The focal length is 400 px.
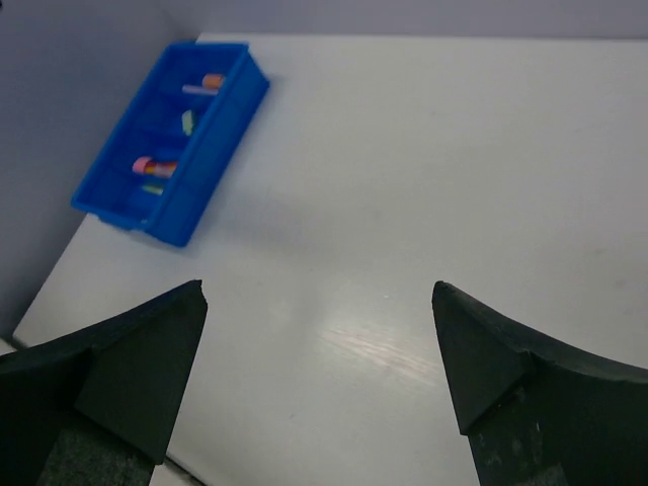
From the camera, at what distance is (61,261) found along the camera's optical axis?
28.20 inches

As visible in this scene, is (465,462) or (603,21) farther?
(603,21)

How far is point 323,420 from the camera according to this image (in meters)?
0.44

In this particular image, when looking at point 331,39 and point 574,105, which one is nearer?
point 574,105

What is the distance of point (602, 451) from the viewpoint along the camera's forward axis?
0.191 feet

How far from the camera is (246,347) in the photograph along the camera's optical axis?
51.3 centimetres

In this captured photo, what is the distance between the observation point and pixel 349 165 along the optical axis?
56.6 centimetres

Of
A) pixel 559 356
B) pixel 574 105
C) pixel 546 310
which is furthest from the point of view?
pixel 574 105

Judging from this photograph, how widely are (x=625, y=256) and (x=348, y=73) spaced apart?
18.17 inches

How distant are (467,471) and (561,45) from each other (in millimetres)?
529

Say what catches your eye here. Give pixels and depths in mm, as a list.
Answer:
- tray (208, 167): 613 mm

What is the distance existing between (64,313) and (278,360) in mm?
423

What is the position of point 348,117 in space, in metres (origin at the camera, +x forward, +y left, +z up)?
(0.601, -0.024, 0.185)

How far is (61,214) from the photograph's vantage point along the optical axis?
74.9 centimetres

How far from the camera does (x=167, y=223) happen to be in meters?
0.57

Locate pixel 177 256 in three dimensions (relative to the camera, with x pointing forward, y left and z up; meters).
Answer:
(0.618, 0.242, -0.026)

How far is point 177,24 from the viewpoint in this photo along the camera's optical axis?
0.86m

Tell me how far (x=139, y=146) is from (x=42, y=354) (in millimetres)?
710
